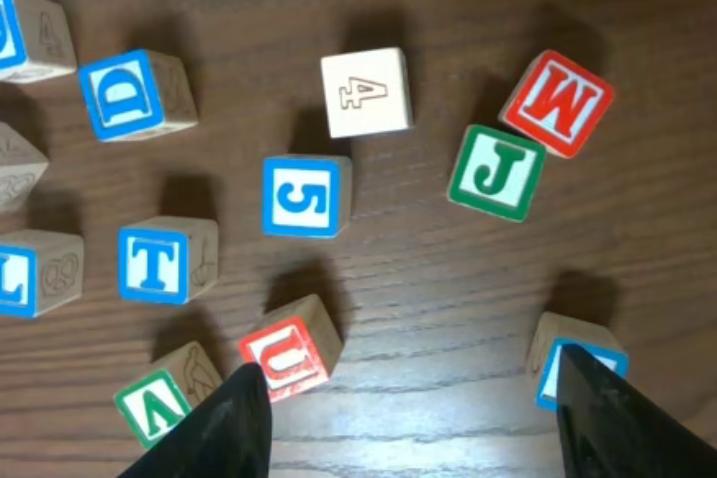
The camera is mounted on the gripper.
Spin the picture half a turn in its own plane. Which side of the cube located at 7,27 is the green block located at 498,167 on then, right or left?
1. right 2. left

2

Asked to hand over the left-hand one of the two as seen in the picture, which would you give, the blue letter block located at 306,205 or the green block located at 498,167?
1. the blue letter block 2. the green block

1

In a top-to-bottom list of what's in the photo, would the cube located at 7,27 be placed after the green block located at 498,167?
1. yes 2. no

2

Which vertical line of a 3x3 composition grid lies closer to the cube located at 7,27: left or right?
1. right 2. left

2

